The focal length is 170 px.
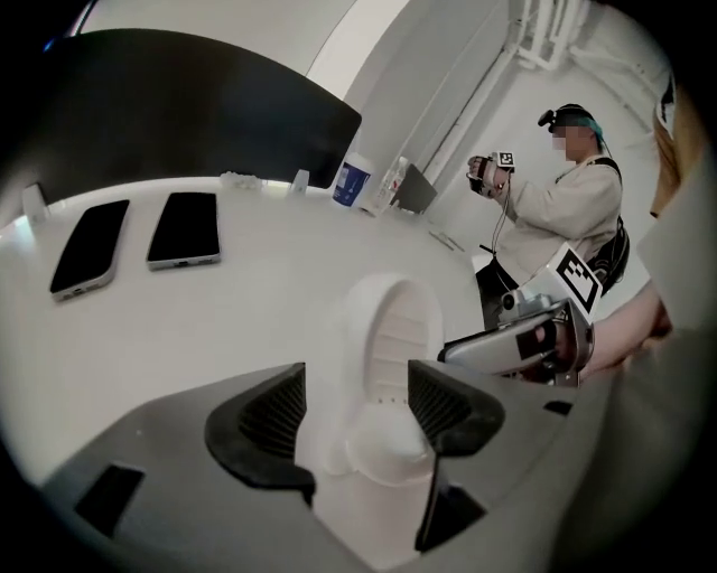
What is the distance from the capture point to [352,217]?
0.43m

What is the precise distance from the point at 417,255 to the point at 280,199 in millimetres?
388

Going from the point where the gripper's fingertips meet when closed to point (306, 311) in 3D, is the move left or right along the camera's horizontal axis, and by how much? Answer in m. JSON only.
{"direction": "left", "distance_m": 0.059}

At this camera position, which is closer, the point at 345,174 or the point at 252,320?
the point at 252,320

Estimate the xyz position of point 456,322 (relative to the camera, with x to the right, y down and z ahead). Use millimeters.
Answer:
(200, 78, 309)

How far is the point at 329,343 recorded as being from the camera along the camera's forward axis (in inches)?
5.92

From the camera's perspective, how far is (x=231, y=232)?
7.23 inches

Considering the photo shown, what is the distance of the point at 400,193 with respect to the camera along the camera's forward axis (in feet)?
2.72

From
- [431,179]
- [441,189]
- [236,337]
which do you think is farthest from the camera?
[441,189]

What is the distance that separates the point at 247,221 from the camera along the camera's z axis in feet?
0.71

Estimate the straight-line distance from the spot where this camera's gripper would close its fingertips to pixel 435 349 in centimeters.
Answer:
6.2

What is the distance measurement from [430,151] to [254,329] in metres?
1.49

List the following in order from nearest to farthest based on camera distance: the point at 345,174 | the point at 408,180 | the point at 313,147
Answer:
the point at 313,147 → the point at 345,174 → the point at 408,180

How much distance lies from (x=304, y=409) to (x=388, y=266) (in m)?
0.28

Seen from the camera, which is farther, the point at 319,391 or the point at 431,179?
the point at 431,179

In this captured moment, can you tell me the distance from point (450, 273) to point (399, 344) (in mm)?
514

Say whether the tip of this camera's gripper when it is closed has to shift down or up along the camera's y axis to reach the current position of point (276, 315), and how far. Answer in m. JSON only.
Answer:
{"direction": "up", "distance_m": 0.026}

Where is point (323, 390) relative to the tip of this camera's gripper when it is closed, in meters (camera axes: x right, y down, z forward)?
(-0.035, 0.027, 0.006)

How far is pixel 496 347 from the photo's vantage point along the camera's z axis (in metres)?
0.09

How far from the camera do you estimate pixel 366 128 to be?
1.638ft

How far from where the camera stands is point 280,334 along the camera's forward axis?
0.435 ft

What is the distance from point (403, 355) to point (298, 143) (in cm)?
44.8

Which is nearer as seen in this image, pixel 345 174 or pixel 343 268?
pixel 343 268

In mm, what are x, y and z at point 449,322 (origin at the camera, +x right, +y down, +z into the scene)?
(175, 73, 293)

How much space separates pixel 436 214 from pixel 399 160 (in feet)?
4.26

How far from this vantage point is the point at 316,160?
0.37 m

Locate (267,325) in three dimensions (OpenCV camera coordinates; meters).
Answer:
(-0.077, 0.035, 0.132)
